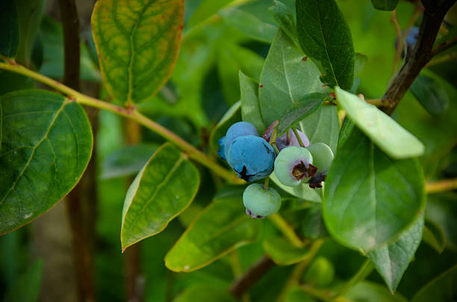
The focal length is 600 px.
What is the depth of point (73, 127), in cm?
20.6
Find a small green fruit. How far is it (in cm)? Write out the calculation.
Location: (260, 200)
Edges: (243, 196), (280, 206)
Size in the image = √((280 - 243)² + (206 - 196)²) = 38 px
Actual size ≈ 1.2 cm
Depth = focal length × actual size / size in the image = 600 × 1.2 / 38 = 18.9 cm
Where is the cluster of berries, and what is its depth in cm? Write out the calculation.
Location: (266, 159)
Edges: (218, 153), (327, 169)
Size in the image = √((327 - 218)² + (169 - 153)²) = 110 px
Actual size ≈ 3.3 cm
Depth = focal length × actual size / size in the image = 600 × 3.3 / 110 = 18.0 cm
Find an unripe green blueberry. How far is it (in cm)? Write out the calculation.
Location: (293, 165)
Edges: (276, 177), (311, 154)
Size in the image = √((311 - 276)² + (177 - 154)²) = 42 px
Actual size ≈ 1.2 cm
Depth = focal length × actual size / size in the image = 600 × 1.2 / 42 = 17.1 cm
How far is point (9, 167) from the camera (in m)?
0.191
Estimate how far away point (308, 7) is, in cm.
17.3
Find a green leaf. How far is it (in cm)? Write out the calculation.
Location: (370, 195)
Edges: (367, 137), (367, 249)
Size in the image = 249 - 137 = 112 px
Actual size ≈ 2.9 cm
Depth = focal length × actual size / size in the image = 600 × 2.9 / 112 = 15.5 cm
